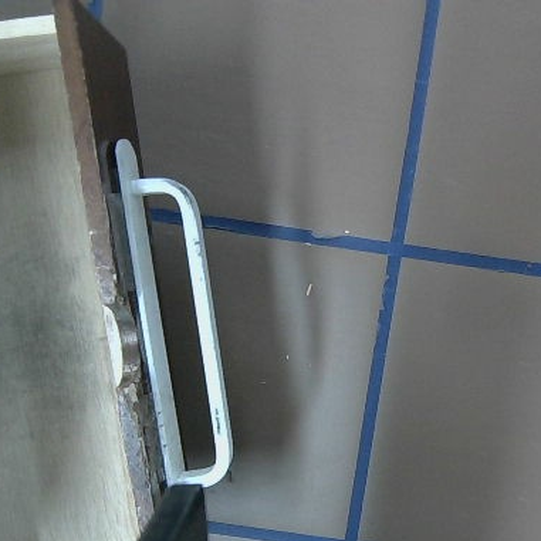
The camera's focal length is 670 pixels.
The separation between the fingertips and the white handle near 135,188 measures 9.6 inches.
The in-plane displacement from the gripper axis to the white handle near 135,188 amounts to 5.0 inches left and 3.0 inches up.
